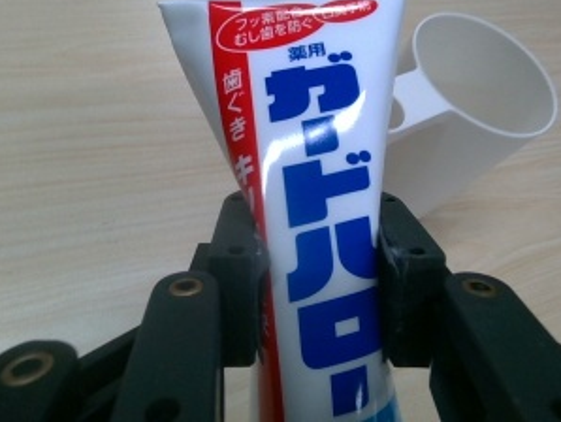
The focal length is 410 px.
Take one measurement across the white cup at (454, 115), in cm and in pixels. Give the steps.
Actual span ≈ 7.1 cm
Edge pixels: (407, 47), (490, 166)
Apparent span = √((490 − 407)² + (166 − 47)²) = 145 px
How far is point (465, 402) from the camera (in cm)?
6.7
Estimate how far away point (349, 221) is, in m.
0.084
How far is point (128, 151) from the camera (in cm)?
23.5
